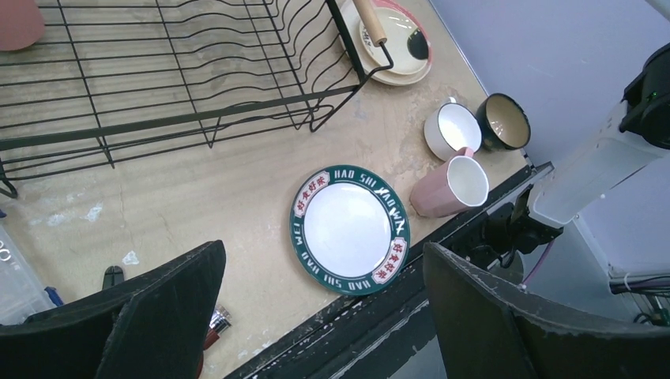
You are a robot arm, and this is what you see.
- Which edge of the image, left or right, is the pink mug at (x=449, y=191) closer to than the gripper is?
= right
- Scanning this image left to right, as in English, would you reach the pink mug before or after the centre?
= after
